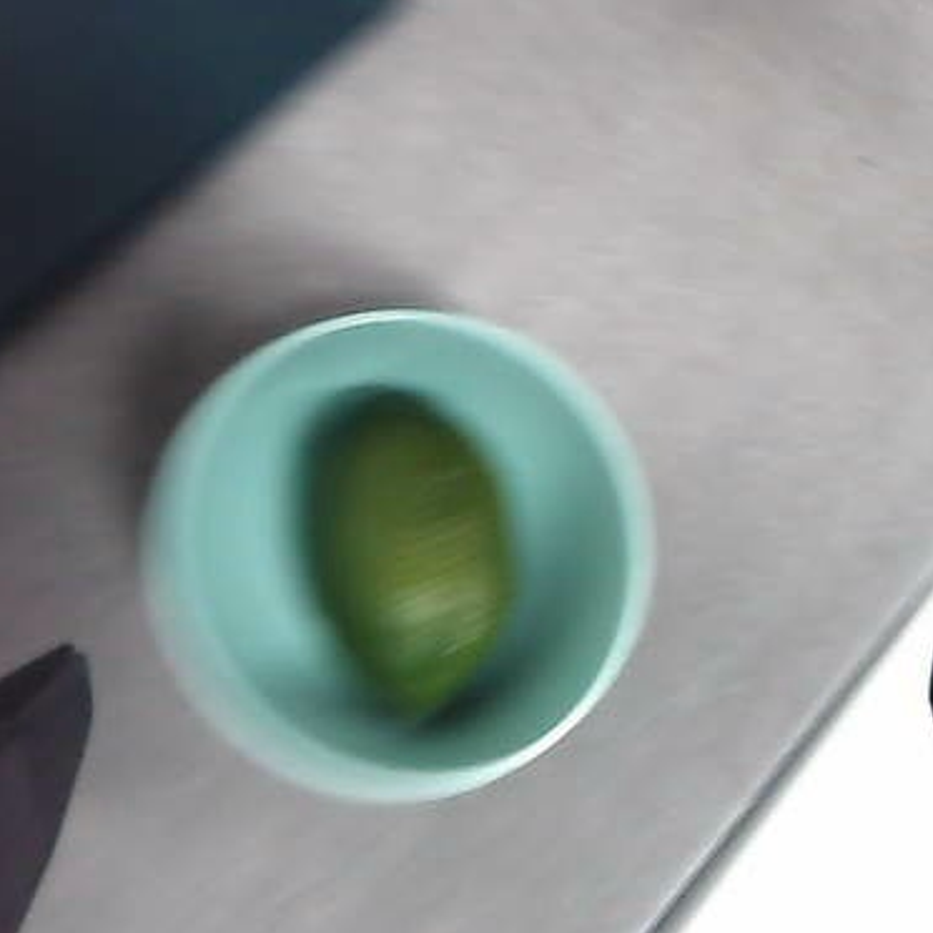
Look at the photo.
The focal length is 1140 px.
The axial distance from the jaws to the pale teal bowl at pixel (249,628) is 15.8 centimeters.
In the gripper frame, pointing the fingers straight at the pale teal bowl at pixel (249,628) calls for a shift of 7.2 centimeters left and 9.3 centimeters down.
